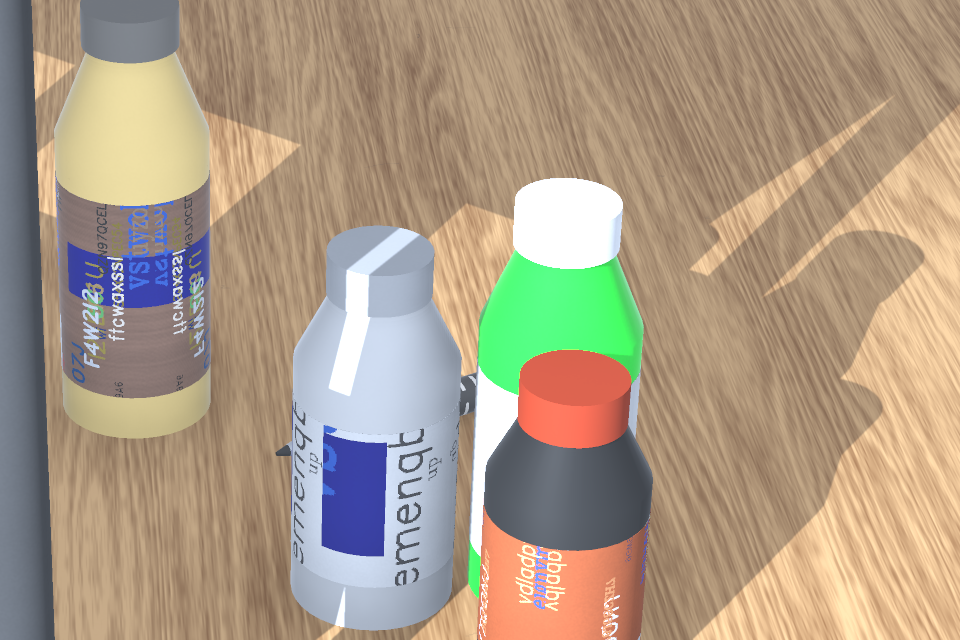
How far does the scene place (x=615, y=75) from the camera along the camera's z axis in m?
1.197

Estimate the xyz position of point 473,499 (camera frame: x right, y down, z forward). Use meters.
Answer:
(-0.002, 0.052, 0.858)

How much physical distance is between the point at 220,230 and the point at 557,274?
0.911 ft

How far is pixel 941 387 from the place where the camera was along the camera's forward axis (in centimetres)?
98.7

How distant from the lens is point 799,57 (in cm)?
122.0

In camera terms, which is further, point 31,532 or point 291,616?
point 291,616

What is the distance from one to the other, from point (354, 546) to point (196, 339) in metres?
0.124

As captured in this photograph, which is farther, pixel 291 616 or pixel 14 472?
pixel 291 616

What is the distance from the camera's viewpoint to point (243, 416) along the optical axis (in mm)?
952

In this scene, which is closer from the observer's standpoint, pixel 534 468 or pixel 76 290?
pixel 534 468

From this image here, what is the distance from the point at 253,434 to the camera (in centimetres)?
94.3

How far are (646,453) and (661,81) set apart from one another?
0.288m

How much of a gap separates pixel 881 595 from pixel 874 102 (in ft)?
1.156

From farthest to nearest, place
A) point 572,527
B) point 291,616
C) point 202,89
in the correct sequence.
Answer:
point 202,89 → point 291,616 → point 572,527

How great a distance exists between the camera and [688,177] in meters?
1.118

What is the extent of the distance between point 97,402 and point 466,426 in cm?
11.9

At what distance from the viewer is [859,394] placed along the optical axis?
3.218ft

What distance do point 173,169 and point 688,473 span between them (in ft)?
0.620

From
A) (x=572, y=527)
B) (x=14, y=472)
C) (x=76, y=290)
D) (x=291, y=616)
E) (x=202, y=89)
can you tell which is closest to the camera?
(x=14, y=472)

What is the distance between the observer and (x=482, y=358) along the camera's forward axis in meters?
0.833

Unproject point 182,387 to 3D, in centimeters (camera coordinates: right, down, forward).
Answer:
(-9.5, 2.1, 93.6)

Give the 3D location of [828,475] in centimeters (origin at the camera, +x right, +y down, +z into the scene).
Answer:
(11.1, 4.9, 93.6)

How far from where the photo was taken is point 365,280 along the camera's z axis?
806mm
